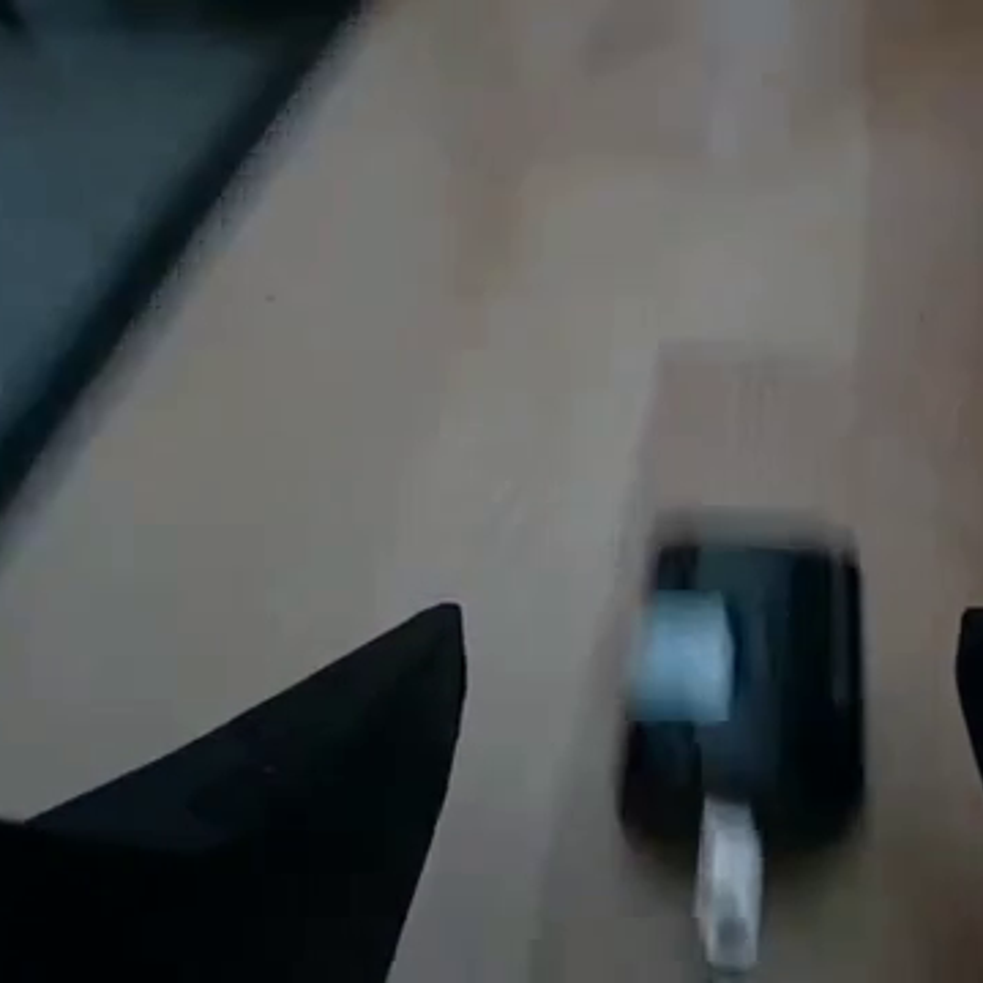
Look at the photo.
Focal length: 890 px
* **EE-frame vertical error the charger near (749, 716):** Down 17 millimetres.
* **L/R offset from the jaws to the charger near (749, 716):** Right 7 millimetres.
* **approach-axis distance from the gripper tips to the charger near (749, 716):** 9 millimetres.
